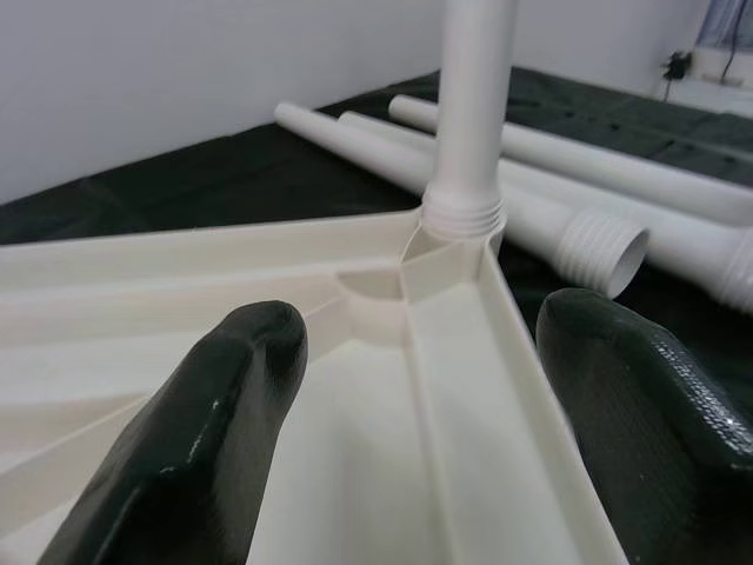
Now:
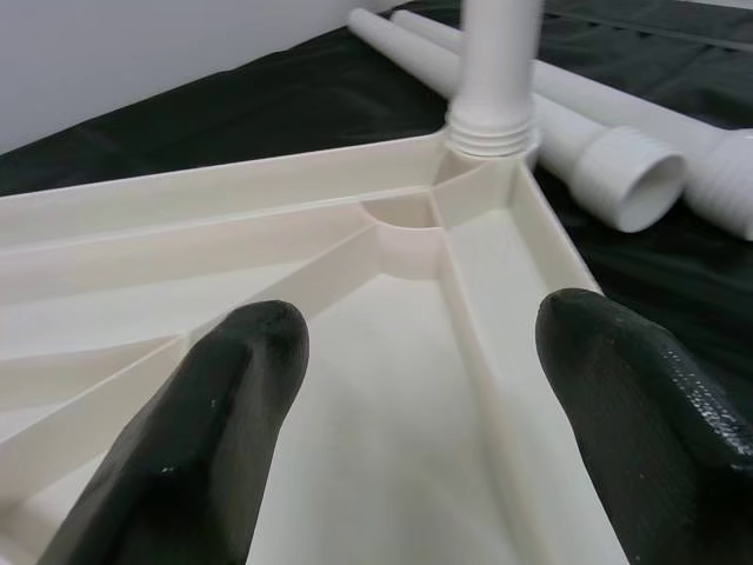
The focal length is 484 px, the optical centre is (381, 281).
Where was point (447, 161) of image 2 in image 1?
[418, 239]
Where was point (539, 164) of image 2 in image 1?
[508, 242]
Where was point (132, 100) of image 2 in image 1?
[138, 159]
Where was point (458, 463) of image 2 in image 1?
[402, 528]
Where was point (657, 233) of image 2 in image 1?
hidden
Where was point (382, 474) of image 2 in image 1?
[330, 536]
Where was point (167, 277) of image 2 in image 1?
[150, 331]
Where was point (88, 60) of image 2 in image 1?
[102, 122]
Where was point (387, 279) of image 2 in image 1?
[355, 345]
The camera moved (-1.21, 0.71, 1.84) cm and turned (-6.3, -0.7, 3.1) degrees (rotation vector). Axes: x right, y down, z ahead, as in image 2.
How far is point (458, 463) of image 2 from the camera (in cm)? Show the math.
In image 1: (402, 528)
Lens distortion: small
With the camera's turn undone = (402, 528) rotated by (6.3, 0.7, -3.1) degrees = (418, 463)
Shift in x = 418 - 458 = -40 px
Pixels from centre = 418 - 381 = 37 px
Depth = (focal length * move right - pixels from centre * move ahead) / shift = (484 * (-1.21) - 37 * 1.84) / (-40) = (-585.64 - 68.08) / (-40) = -653.72 / (-40) = 16.3 cm
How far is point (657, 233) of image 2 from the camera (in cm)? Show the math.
In image 1: hidden, so can't triangulate
Depth by eye ~ 26.5 cm
